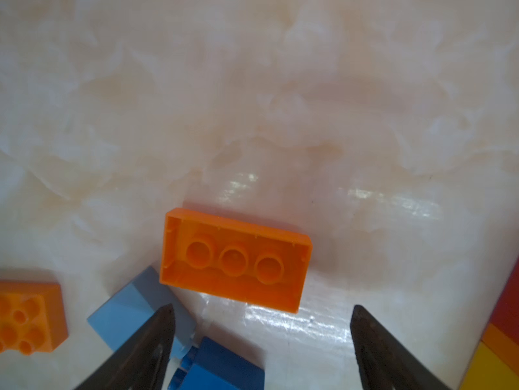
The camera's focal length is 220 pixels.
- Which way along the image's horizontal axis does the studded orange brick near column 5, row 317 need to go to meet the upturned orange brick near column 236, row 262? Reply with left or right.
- right
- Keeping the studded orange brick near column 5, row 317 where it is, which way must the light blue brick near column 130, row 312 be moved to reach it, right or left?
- left
